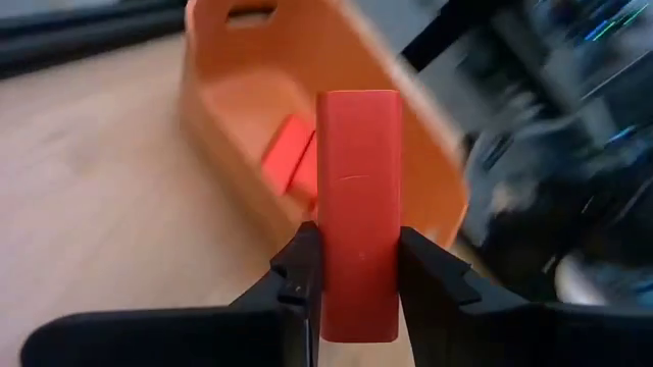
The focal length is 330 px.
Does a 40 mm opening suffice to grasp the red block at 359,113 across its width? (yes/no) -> yes
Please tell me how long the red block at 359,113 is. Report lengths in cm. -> 6.9
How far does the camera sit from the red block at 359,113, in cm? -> 9.0
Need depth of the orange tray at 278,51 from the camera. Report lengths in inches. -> 11.5
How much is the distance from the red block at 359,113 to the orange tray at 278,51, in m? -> 0.231
